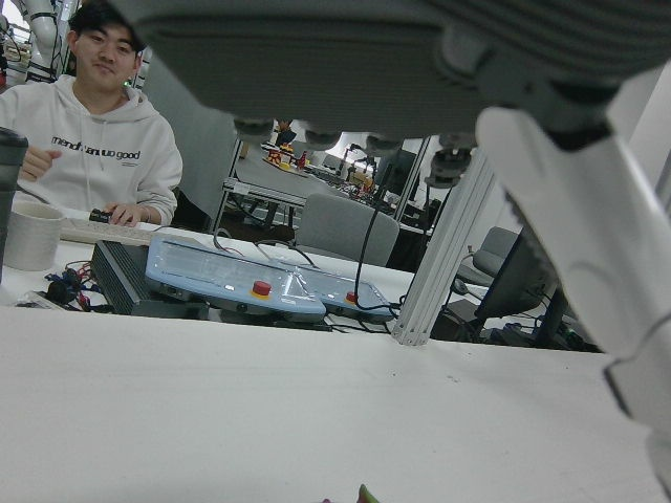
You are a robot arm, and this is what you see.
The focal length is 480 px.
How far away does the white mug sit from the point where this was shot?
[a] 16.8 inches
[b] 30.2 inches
b
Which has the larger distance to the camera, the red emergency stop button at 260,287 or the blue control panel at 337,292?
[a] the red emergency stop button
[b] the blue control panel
b
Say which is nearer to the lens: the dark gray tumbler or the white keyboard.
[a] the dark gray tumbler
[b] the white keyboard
a
